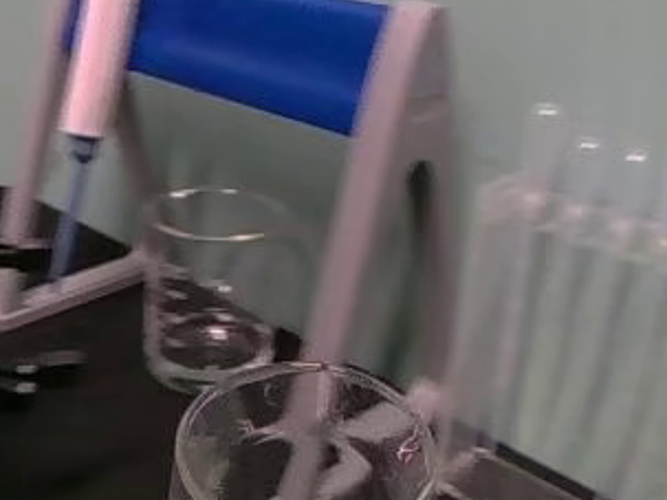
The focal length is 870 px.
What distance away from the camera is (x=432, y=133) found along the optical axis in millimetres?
450

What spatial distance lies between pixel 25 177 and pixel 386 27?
0.299m

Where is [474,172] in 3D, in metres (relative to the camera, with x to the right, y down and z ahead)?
(0.084, -0.047, 0.527)

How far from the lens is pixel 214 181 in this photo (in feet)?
2.251

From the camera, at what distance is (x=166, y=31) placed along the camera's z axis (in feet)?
1.700

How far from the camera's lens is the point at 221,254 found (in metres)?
0.524

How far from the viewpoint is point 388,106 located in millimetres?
421

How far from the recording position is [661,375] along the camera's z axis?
47.7cm

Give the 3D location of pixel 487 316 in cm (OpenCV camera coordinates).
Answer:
(8.2, 3.5, 48.1)

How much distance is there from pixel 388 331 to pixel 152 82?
0.922 ft

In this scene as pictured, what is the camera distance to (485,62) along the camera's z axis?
501mm

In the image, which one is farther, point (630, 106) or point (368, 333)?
point (368, 333)

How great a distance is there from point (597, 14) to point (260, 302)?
0.894 ft

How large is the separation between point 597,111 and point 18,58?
58.0 cm

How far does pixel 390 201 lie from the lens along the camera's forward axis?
1.455ft

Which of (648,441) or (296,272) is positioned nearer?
(648,441)

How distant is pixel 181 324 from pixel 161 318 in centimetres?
1.4

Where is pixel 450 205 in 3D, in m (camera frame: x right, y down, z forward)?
(0.064, -0.025, 0.492)

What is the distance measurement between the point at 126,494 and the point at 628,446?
0.280 m

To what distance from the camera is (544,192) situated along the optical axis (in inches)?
17.43

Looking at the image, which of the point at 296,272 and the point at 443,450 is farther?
the point at 296,272
